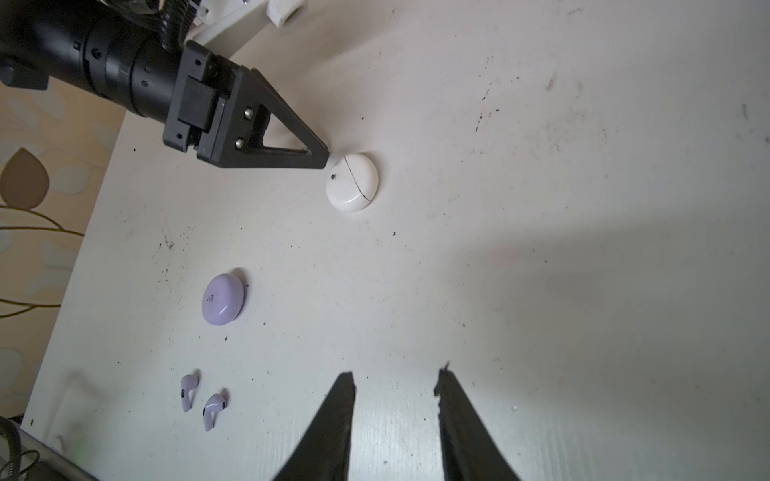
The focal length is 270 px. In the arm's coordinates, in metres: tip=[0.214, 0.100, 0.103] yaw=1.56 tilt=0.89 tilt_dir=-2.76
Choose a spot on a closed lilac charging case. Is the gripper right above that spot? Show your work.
Closed lilac charging case: pixel (223, 299)
Going straight down, the gripper lands at: (454, 362)
Offset right in the picture ≈ -0.221 m
Offset up in the picture ≈ 0.049 m
Picture right, in the arm's axes = (cos(yaw), sin(yaw)) = (cos(1.56), sin(1.56)) = (0.011, 1.000)
Picture up, in the arm's axes = (-sin(yaw), cos(yaw)) = (-1.000, 0.011)
Move = offset right · picture right + offset up · picture up = -0.221 · (0.011, 1.000) + 0.049 · (-1.000, 0.011) = (-0.051, -0.220) m
New position = tip + move = (0.214, 0.100) + (-0.051, -0.220) = (0.163, -0.120) m
Length of the move = √((-0.051)² + (-0.220)²) = 0.226 m
Lined up (within 0.02 m)? 0.226 ≥ 0.02, so no
